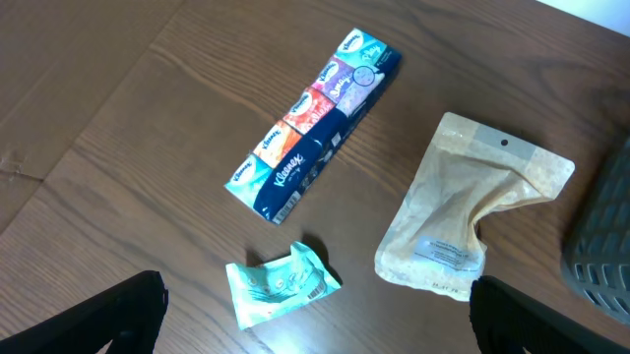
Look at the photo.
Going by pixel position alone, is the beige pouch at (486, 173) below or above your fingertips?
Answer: above
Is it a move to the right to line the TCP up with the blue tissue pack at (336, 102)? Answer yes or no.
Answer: yes
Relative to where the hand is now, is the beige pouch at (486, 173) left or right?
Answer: right
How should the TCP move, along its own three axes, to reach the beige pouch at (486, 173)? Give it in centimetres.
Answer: 20 right; 9 down; 26 forward
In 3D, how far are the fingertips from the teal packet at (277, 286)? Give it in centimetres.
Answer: 30
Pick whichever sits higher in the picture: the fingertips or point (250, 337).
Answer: the fingertips
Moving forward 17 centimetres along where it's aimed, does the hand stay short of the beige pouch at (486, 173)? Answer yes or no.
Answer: yes
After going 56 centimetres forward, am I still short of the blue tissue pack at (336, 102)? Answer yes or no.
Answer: no
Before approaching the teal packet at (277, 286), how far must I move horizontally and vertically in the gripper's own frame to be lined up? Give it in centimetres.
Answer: 5 left; 21 down
